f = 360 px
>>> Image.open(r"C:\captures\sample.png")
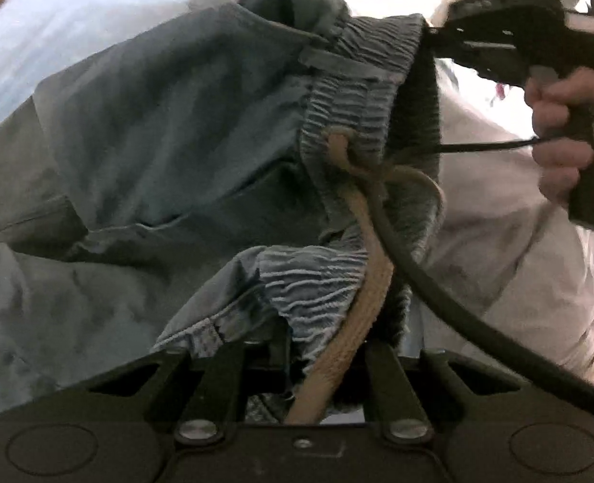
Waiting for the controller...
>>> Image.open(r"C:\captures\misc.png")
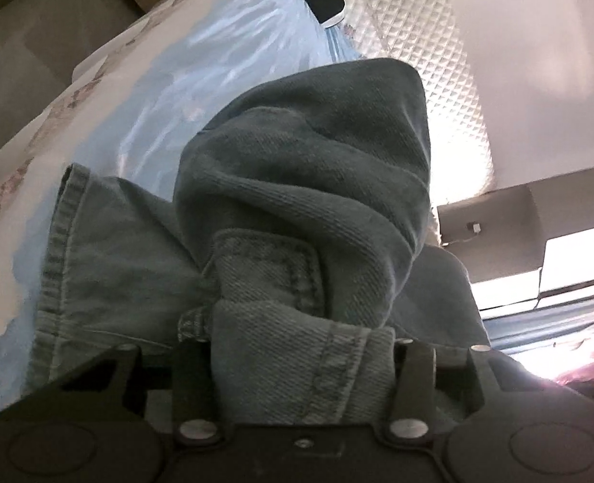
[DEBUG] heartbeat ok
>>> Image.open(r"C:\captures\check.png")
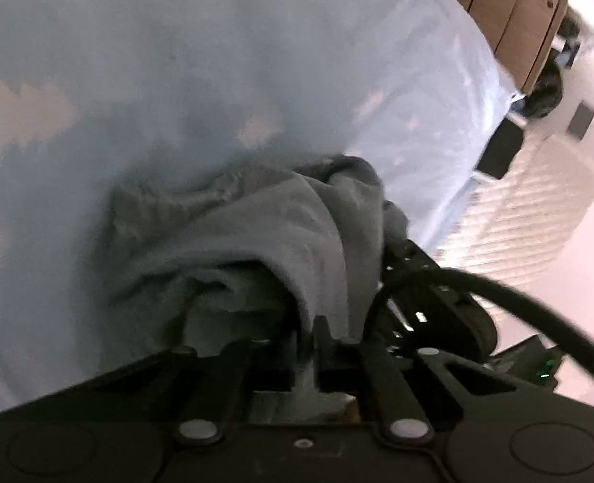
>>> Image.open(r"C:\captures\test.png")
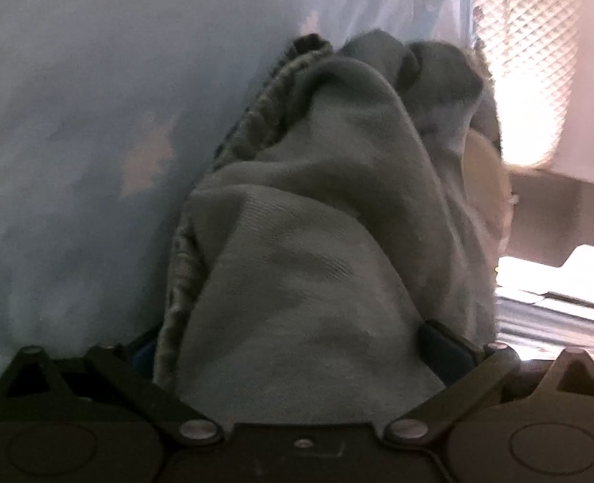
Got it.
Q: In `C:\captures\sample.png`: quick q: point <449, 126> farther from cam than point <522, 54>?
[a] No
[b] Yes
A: b
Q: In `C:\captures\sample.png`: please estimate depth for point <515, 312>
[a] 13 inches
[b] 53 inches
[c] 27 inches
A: a
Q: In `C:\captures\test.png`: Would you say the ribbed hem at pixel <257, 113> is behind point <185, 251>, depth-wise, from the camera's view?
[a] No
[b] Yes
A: b
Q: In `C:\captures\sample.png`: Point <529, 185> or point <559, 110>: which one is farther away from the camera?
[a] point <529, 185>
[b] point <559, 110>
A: a
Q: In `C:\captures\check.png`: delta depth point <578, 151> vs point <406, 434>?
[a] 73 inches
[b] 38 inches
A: b
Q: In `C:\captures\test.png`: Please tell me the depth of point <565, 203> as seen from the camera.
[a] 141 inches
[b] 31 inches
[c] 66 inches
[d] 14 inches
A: c
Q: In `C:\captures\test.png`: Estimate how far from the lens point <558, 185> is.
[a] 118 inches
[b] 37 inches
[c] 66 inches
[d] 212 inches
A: c
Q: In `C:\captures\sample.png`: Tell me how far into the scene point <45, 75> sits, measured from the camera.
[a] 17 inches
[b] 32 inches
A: a
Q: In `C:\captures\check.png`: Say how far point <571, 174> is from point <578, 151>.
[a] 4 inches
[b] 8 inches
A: a
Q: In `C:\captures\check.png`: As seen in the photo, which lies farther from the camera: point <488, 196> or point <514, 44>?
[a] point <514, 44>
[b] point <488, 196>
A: b
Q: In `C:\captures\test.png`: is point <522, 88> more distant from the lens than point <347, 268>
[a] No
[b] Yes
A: b
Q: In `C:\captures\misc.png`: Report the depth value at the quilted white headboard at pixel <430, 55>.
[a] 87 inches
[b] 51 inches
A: b
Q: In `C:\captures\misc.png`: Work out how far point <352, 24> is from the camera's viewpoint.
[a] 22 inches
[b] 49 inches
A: b
